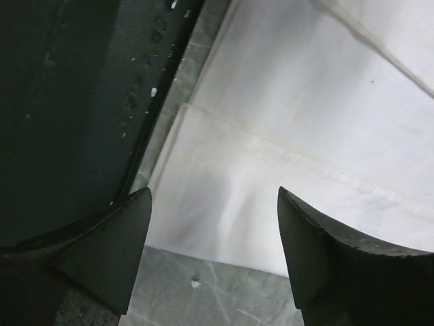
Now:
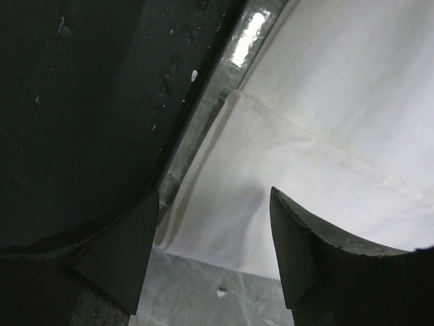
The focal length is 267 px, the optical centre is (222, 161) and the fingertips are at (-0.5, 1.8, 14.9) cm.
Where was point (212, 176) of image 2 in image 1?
[174, 175]
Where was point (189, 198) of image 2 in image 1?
[155, 194]
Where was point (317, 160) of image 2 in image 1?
[262, 157]
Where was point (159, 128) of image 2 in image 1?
[128, 135]
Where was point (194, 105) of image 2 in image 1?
[157, 115]
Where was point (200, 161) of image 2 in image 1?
[163, 162]
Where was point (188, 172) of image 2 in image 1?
[154, 171]
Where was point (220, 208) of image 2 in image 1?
[184, 202]
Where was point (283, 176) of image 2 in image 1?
[235, 172]
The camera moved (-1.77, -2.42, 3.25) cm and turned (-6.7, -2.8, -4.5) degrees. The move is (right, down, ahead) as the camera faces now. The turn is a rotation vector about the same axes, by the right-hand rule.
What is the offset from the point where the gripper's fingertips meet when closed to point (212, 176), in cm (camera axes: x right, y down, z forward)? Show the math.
Match in image 1: (174, 175)
Lens distortion: small
Without the rotation = (174, 175) rotated by (6.7, 2.8, 4.5) degrees = (188, 140)
Parallax in y = 140 - 176 = -36 px
Pixels from centre = 140 - 161 = -21 px
Depth = (focal length * move down - pixels from centre * move ahead) / parallax = (267 * (-2.42) - (-21) * 3.25) / (-36) = (-646.14 - (-68.25)) / (-36) = -577.89 / (-36) = 16.1 cm
Right of the camera = (x - centre x) * depth / focal length = (212 - 222) * 16.1 / 267 = -0.6 cm
Down from the camera = (y - centre y) * depth / focal length = (176 - 161) * 16.1 / 267 = 0.9 cm
Offset = (right, down, depth) - fingertips = (-0.6, 0.9, 16.1) - (-0.5, 1.8, 14.9) = (-0.1, -0.9, 1.2) cm
If I closed now, would that point be between the fingertips? maybe
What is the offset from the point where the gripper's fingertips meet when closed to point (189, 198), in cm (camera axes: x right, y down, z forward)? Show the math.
Match in image 1: (155, 194)
Lens distortion: small
Without the rotation = (155, 194) rotated by (6.7, 2.8, 4.5) degrees = (168, 158)
Parallax in y = 158 - 198 = -40 px
Pixels from centre = 158 - 161 = -3 px
Depth = (focal length * move down - pixels from centre * move ahead) / parallax = (267 * (-2.42) - (-3) * 3.25) / (-40) = (-646.14 - (-9.75)) / (-40) = -636.39 / (-40) = 15.9 cm
Right of the camera = (x - centre x) * depth / focal length = (189 - 222) * 15.9 / 267 = -2.0 cm
Down from the camera = (y - centre y) * depth / focal length = (198 - 161) * 15.9 / 267 = 2.2 cm
Offset = (right, down, depth) - fingertips = (-2.0, 2.2, 15.9) - (-0.5, 1.8, 14.9) = (-1.5, 0.4, 1.0) cm
If I closed now, would that point be between the fingertips? yes
